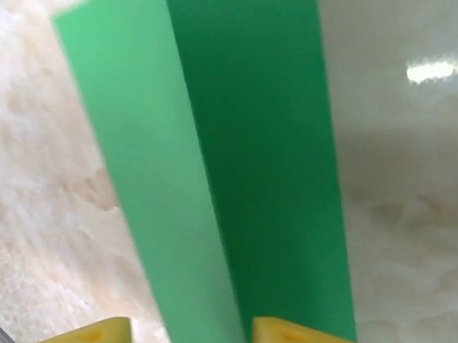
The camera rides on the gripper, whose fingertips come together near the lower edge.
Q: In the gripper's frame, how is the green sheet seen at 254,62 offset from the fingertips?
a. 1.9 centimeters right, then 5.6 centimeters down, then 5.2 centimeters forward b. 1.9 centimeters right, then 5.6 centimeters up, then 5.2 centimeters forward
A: b
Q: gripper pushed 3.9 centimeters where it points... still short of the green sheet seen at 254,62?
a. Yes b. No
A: a
